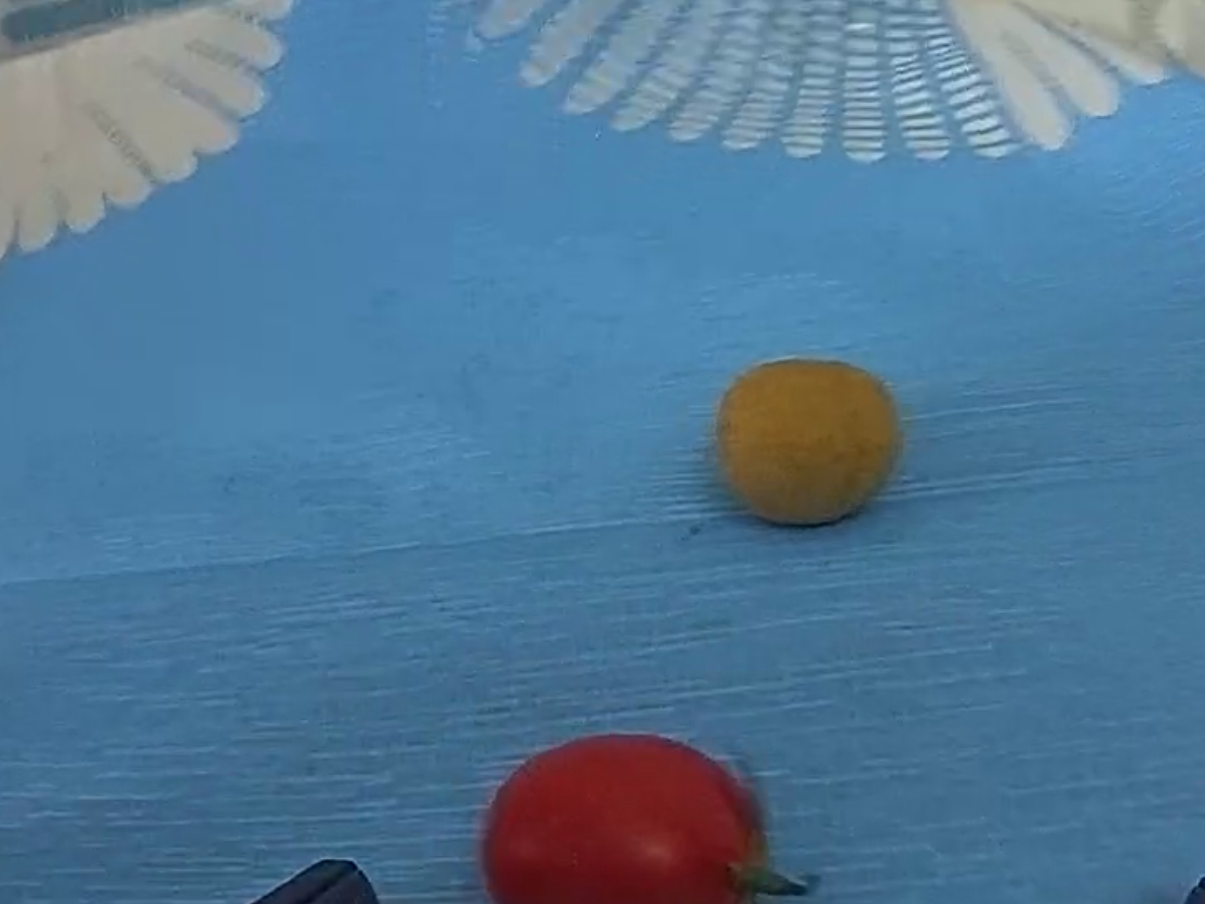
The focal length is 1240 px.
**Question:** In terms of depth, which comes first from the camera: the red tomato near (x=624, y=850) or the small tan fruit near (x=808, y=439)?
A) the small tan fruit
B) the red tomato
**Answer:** B

